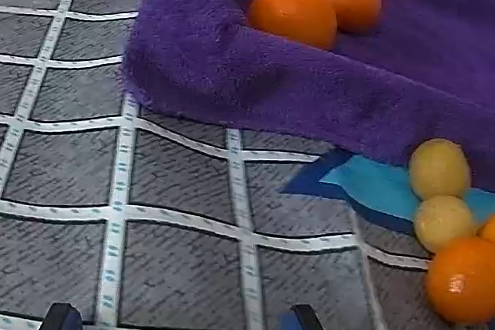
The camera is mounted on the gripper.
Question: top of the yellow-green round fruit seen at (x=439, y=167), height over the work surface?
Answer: 2.3 cm

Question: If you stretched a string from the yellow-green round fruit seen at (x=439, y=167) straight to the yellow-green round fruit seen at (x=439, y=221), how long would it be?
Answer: 2.5 cm

